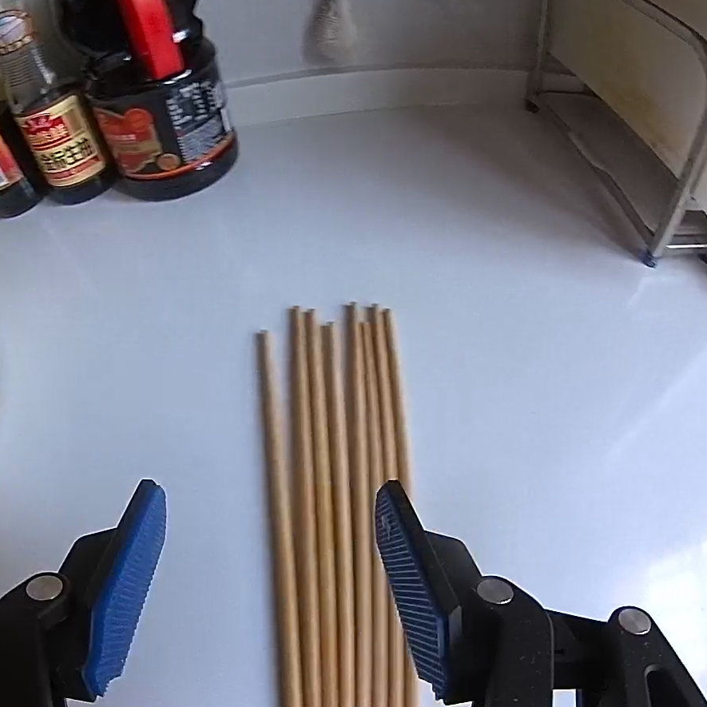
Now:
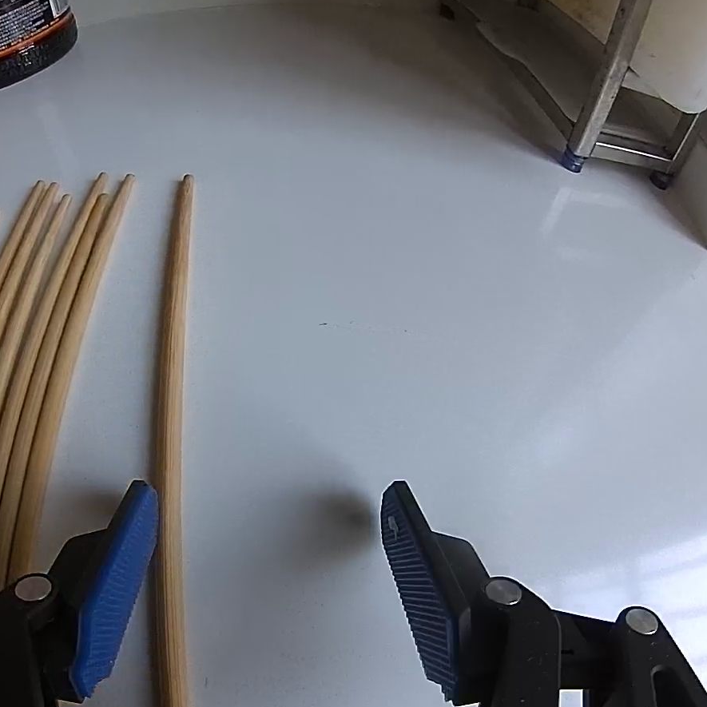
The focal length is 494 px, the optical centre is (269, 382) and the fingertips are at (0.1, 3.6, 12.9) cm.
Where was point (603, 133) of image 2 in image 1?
[670, 235]
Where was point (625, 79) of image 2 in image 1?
[689, 205]
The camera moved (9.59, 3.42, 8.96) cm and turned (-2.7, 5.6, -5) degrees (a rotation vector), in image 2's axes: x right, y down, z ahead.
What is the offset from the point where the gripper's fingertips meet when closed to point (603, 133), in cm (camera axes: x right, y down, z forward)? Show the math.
Match in image 1: (670, 235)
Lens distortion: too large to triangulate
Estimated depth ≈ 18.2 cm
Right of the camera ≈ 16.8 cm
Down from the camera ≈ -12.6 cm
Offset = (right, down, depth) - fingertips = (16.8, -12.6, 18.2) - (0.1, 3.6, 12.9) = (16.7, -16.2, 5.3) cm
If I closed now, would that point be between the fingertips? no
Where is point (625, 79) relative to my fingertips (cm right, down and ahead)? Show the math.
Match in image 1: (689, 205)
Lens distortion: too large to triangulate
Estimated depth ≈ 14.4 cm
Right of the camera ≈ 15.8 cm
Down from the camera ≈ -13.5 cm
Offset = (right, down, depth) - fingertips = (15.8, -13.5, 14.4) - (0.1, 3.6, 12.9) = (15.7, -17.1, 1.5) cm
If I closed now, would that point be between the fingertips? no
